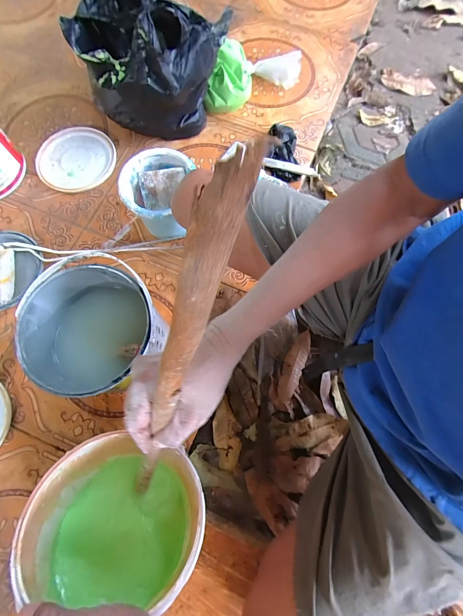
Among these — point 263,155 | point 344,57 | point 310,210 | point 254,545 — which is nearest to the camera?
point 310,210

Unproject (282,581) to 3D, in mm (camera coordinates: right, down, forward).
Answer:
(65, 353, 369)

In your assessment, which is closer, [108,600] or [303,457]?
[108,600]

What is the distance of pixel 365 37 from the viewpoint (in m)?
0.826

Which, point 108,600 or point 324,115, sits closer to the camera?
point 108,600

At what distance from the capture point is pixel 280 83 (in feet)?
2.458

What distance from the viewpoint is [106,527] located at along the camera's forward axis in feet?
1.348

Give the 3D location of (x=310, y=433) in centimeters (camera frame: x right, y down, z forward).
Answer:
(14.7, 23.4, 53.4)

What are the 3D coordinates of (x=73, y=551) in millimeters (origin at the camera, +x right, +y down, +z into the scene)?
(-224, 345, 405)

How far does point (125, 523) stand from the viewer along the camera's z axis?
413 millimetres

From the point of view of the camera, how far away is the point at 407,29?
2.774 feet

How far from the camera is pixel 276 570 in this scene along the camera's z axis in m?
0.379

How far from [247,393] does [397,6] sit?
1.226 metres

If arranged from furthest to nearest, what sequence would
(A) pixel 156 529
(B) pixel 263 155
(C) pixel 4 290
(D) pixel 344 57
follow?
(D) pixel 344 57
(B) pixel 263 155
(C) pixel 4 290
(A) pixel 156 529

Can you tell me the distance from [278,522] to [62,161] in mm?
880

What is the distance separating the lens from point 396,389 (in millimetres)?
284

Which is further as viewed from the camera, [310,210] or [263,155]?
[263,155]

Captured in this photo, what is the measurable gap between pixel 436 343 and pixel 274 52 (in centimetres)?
92.2

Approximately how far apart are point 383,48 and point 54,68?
930 millimetres

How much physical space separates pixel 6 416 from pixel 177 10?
0.779 m

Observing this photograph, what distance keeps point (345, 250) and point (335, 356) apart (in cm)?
17.6

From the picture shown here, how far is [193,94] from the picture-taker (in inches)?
23.46

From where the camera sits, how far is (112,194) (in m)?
0.657
